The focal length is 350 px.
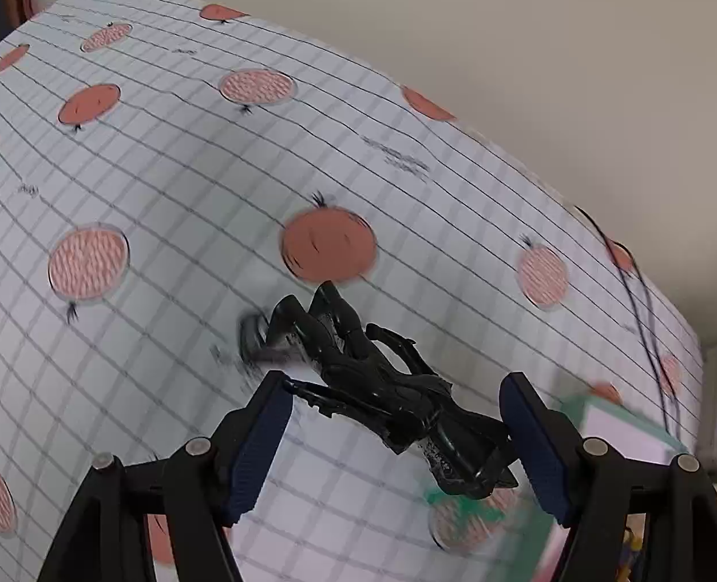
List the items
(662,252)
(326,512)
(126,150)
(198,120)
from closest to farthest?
(326,512) < (126,150) < (198,120) < (662,252)

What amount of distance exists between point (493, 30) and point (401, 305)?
0.978 feet

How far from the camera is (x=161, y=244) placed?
217 mm

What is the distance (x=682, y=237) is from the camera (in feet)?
1.047

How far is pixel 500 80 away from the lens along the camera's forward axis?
31.2 centimetres

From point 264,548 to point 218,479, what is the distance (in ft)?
0.516

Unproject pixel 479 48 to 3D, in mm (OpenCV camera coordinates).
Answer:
(122, -260, 292)

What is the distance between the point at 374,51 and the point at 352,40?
30mm

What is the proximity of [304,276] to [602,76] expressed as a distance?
1.155ft

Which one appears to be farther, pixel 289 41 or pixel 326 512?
pixel 289 41

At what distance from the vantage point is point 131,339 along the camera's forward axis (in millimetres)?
192

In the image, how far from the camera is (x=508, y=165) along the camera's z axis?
33.7 cm

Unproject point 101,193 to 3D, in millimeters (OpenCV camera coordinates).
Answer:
(-205, -74, 215)

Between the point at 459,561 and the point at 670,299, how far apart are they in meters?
0.512

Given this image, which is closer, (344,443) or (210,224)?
(344,443)

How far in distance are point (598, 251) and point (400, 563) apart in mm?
374

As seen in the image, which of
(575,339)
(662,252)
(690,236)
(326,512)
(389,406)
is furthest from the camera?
(662,252)

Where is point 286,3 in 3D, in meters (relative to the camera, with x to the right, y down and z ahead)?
(-0.100, -0.355, 0.321)

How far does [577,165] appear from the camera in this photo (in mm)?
344

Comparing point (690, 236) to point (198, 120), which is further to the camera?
point (690, 236)

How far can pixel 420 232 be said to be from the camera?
0.903 feet

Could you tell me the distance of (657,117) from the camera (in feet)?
0.777

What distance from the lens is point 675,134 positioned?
23.5 centimetres
